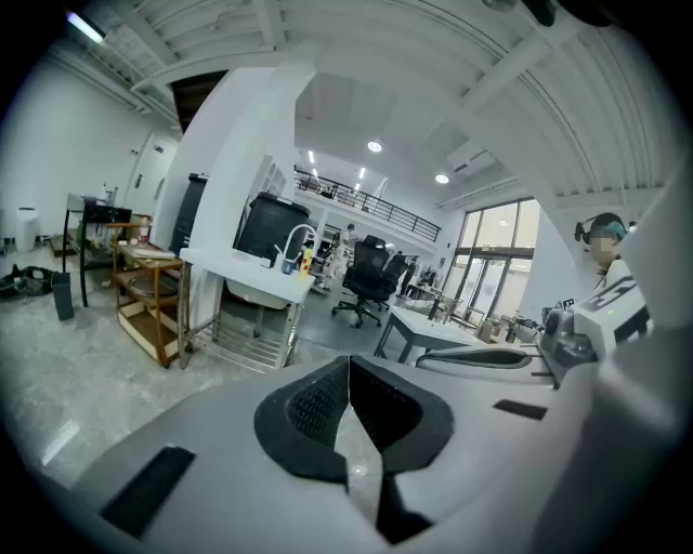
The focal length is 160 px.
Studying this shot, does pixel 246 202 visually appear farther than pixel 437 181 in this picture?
No

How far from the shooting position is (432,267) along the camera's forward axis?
6560 mm

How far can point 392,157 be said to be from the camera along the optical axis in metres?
5.090

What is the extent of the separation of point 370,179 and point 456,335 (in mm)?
6641

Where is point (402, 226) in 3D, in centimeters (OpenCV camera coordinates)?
(229.1, -208.7, 652.3)

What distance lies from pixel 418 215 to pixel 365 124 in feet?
13.403

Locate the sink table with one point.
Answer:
[244,265]

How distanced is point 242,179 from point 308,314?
1.388 m

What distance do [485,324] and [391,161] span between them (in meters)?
6.049

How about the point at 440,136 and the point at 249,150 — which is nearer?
the point at 249,150

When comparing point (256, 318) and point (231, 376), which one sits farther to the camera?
point (256, 318)

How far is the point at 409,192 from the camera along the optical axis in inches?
244.98

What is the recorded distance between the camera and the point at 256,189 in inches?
85.40

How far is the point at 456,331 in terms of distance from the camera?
1.091 meters

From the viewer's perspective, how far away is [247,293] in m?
0.762

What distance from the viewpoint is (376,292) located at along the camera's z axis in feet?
6.383

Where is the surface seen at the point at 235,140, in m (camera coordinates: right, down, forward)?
(-0.754, -0.918, 0.776)

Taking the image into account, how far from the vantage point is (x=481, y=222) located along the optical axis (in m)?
5.074
